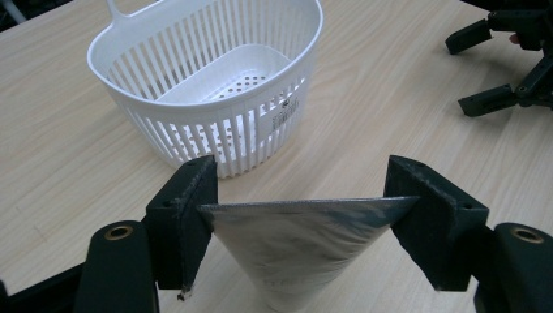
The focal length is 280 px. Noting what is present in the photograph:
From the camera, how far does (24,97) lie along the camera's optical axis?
286 mm

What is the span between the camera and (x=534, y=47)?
294 millimetres

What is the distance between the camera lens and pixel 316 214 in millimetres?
69

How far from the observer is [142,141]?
10.24 inches

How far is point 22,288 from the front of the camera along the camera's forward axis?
194 mm

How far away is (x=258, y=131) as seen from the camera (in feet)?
0.64

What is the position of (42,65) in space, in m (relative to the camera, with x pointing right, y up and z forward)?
(-0.260, 0.101, 0.311)

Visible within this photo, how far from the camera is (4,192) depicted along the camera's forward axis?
0.760ft

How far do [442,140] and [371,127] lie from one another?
2.67 inches

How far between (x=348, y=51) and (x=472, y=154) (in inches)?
6.74

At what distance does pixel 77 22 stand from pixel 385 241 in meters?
0.43

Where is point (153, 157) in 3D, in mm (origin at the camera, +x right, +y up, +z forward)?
(-110, 0, 251)

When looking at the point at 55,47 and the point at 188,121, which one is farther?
the point at 55,47

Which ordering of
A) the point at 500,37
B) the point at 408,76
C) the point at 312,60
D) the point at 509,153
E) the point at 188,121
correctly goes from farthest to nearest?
1. the point at 500,37
2. the point at 408,76
3. the point at 509,153
4. the point at 312,60
5. the point at 188,121

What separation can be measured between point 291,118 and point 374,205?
0.16 m

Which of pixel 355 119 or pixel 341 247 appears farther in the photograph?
pixel 355 119

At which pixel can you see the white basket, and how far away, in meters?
[215, 84], 0.284 meters

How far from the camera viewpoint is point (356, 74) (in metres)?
0.31
